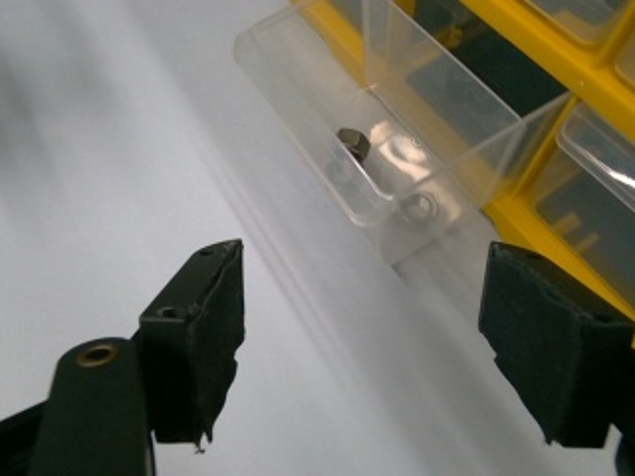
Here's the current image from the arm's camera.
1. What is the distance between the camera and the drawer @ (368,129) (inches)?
12.0
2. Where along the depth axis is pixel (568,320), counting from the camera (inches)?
2.8
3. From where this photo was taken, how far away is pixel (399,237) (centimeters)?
23.2
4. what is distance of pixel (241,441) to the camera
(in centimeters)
23.2
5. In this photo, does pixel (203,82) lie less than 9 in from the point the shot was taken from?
no
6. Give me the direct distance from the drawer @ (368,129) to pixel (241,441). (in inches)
8.4
